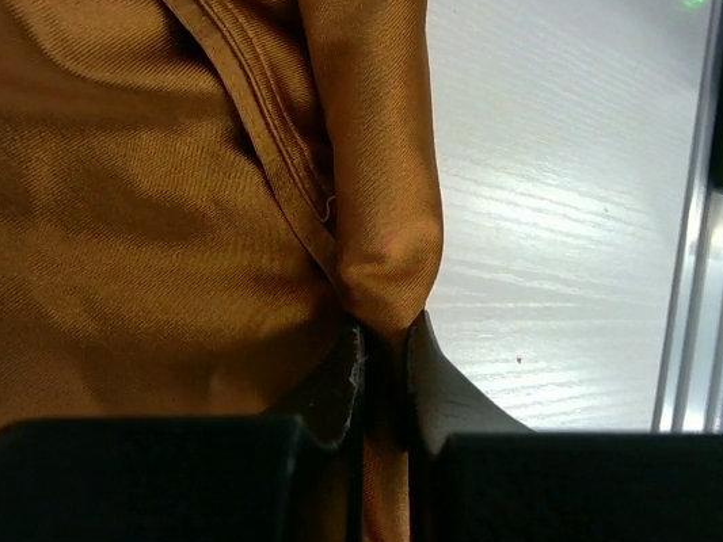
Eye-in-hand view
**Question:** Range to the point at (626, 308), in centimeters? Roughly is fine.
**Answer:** 22

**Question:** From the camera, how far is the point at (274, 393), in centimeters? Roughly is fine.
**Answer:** 14

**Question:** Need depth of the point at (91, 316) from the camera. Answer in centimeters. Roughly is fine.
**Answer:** 12

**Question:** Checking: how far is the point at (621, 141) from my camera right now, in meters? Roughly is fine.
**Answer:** 0.20

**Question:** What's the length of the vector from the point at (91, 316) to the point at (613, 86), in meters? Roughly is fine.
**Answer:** 0.19

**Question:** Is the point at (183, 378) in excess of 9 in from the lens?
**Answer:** No.

